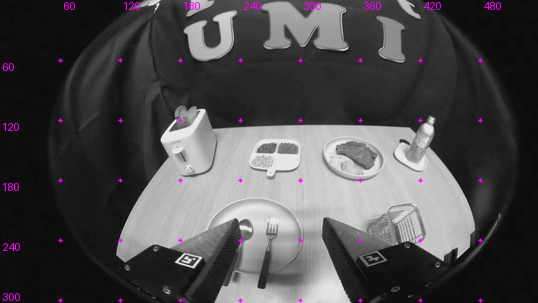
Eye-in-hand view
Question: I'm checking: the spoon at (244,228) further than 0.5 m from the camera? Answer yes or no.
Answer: No.

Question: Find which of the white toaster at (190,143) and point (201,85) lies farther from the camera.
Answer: My answer is point (201,85).

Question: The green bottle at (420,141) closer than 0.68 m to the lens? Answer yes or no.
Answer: Yes.

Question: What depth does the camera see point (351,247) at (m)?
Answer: It's about 0.080 m away.

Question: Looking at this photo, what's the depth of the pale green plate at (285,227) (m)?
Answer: It's about 0.308 m away.

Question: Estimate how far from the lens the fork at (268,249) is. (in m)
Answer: 0.267 m from the camera.

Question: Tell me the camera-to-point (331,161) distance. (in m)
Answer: Maybe 0.464 m.

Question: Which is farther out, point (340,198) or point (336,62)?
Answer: Point (336,62) is more distant.

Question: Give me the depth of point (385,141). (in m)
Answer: 0.552 m or so.

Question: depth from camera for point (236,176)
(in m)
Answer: 0.479 m, roughly.

